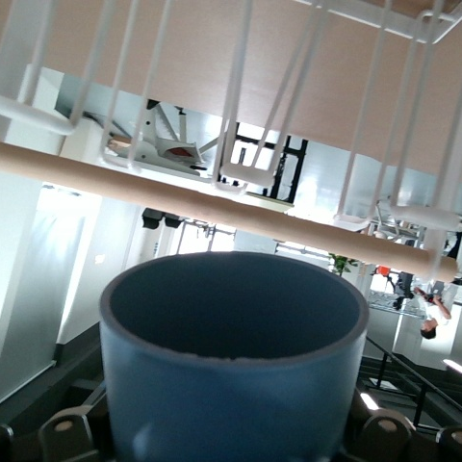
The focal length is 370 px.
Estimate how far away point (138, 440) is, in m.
0.092
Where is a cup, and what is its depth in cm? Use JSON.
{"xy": [235, 366], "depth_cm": 8.3}
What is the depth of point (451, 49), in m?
0.270
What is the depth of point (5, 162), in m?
0.166
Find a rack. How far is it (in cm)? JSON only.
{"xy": [239, 173], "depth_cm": 14.5}
